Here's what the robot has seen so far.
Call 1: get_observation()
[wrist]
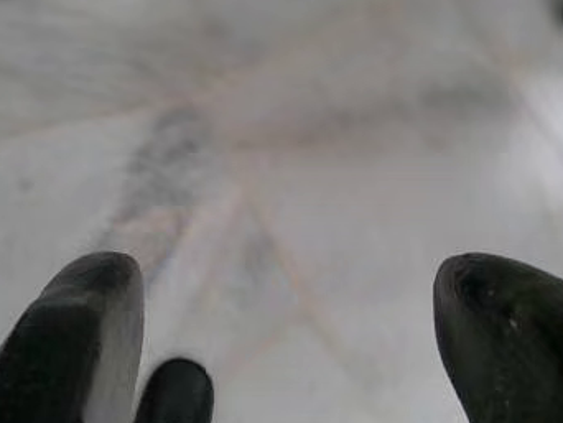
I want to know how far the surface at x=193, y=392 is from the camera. about 66.7 cm
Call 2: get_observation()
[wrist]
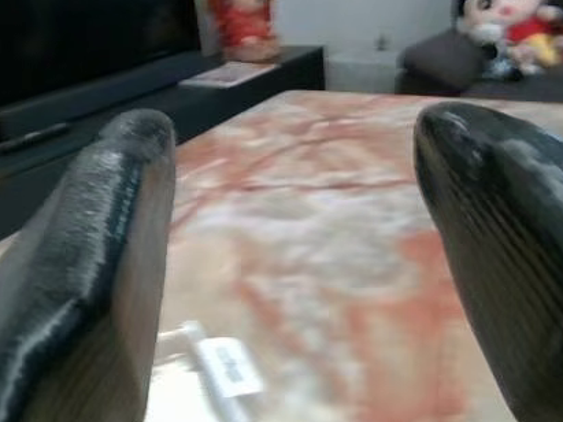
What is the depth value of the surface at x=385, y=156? about 65.4 cm
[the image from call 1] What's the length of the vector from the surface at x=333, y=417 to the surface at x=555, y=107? about 45.7 cm
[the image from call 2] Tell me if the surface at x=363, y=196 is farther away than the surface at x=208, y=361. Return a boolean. true
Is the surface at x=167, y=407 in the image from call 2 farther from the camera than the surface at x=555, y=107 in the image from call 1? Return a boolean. false
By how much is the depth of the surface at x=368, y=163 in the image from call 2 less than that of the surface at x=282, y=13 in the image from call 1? 14.6 cm
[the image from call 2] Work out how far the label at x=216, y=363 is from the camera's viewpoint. about 35.3 cm
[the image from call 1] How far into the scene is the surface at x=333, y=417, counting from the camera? about 70.1 cm
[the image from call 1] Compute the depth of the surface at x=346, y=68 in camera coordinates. about 78.3 cm
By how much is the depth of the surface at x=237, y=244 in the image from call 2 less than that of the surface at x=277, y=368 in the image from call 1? 19.8 cm
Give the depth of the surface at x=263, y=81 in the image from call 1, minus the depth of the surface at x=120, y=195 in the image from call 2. 68.8 cm
